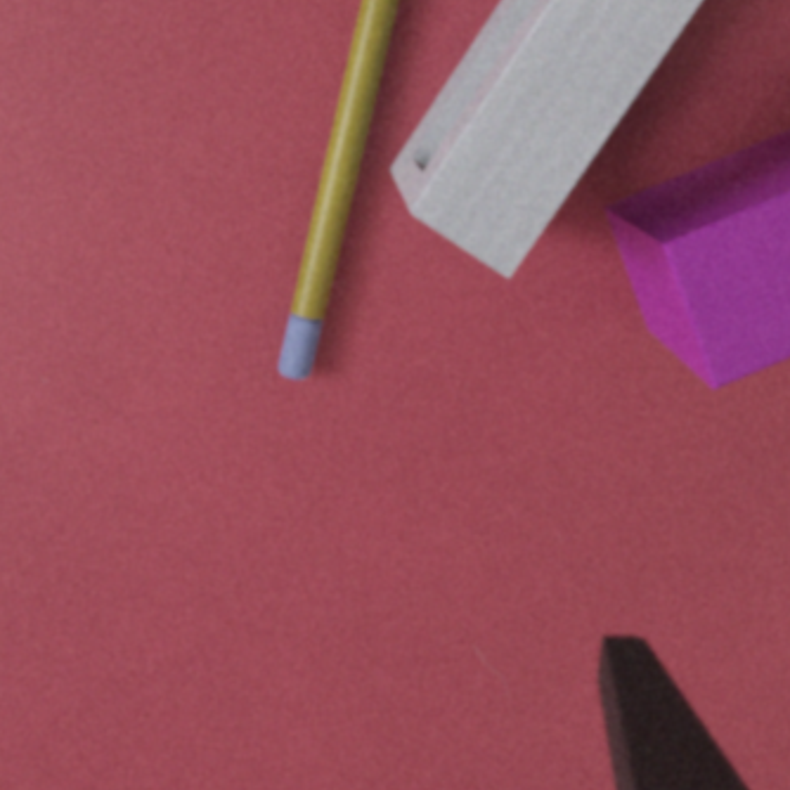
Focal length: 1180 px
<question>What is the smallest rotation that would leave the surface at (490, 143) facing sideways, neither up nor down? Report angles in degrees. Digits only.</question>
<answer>90</answer>
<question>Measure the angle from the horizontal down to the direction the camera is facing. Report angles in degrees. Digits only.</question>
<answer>72</answer>
